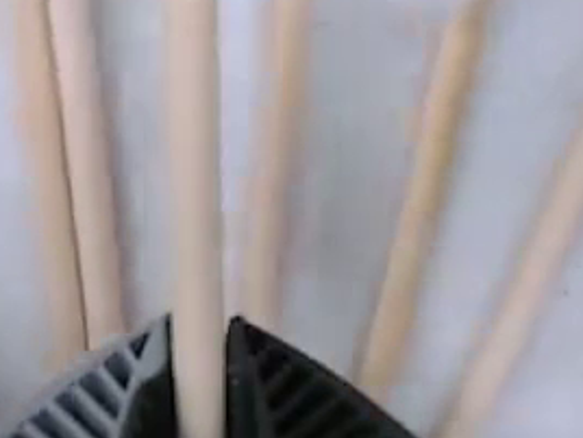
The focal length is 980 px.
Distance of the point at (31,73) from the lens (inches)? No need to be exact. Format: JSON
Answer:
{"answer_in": 6}
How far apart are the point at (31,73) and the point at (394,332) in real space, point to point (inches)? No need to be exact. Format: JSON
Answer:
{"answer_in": 3}
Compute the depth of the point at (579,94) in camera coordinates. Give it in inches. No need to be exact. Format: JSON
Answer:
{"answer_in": 6}
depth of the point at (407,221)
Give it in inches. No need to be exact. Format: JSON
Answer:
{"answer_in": 6}
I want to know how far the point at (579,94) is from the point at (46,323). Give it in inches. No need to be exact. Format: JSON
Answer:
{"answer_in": 4}
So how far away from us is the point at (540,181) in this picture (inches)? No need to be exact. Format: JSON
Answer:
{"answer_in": 6}
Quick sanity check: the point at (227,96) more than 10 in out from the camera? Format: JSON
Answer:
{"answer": false}
